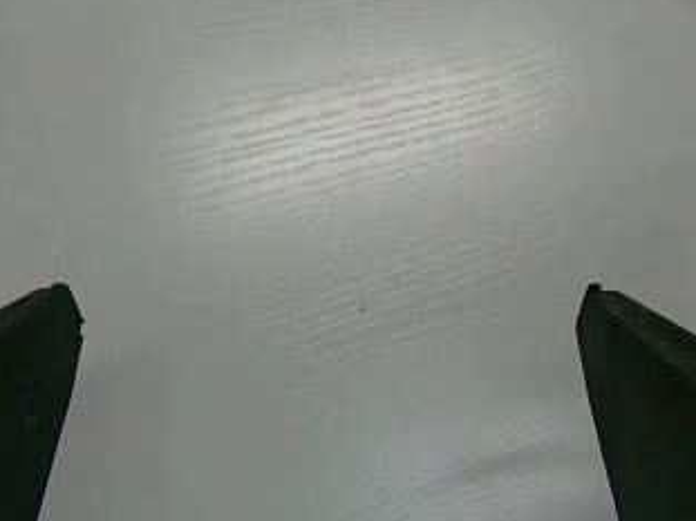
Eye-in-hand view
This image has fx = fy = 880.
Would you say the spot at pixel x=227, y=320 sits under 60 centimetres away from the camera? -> Yes.
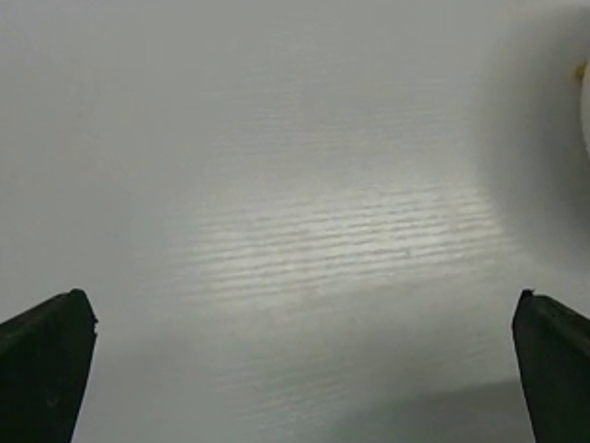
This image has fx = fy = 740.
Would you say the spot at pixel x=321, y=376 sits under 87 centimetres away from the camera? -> Yes.
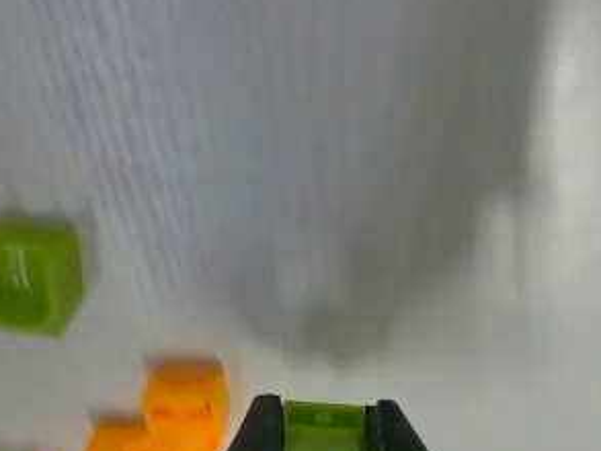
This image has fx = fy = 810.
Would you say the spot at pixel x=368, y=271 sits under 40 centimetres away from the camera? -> Yes.
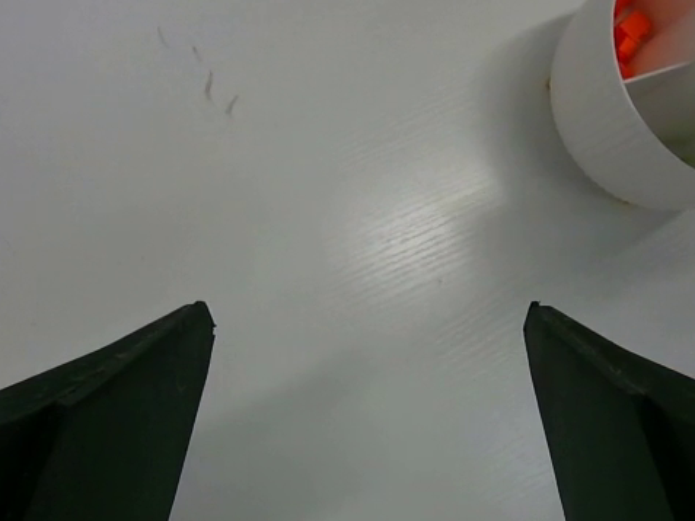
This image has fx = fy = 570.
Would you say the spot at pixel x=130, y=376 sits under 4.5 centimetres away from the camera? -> No.
